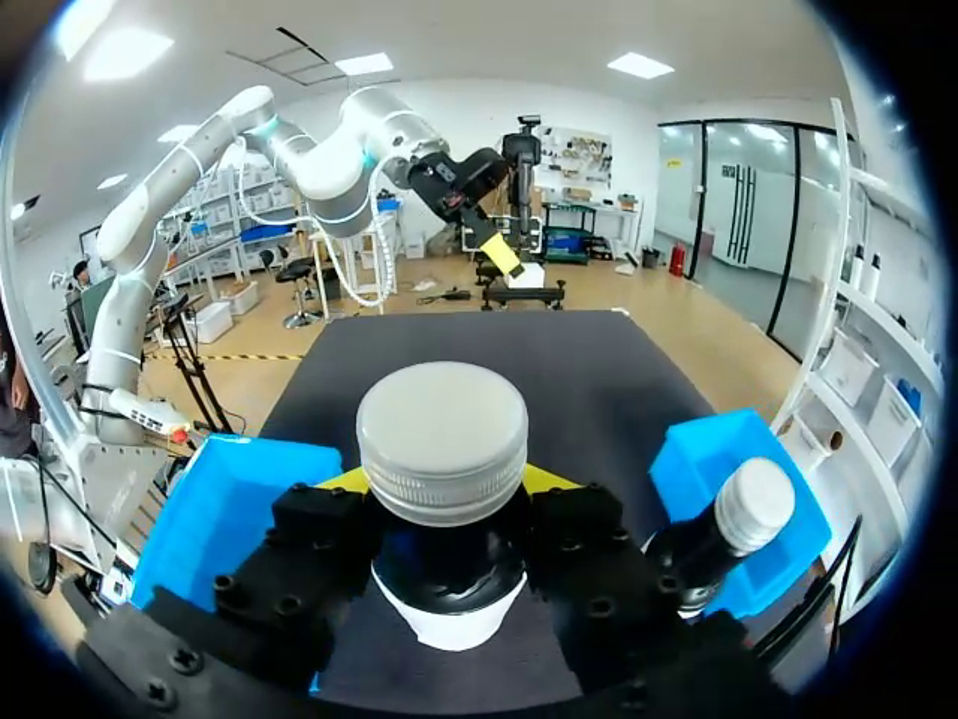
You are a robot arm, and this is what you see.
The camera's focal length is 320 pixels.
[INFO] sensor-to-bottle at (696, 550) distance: 10.0 centimeters
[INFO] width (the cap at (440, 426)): 4.1 centimeters
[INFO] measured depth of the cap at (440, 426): 7.6 centimeters
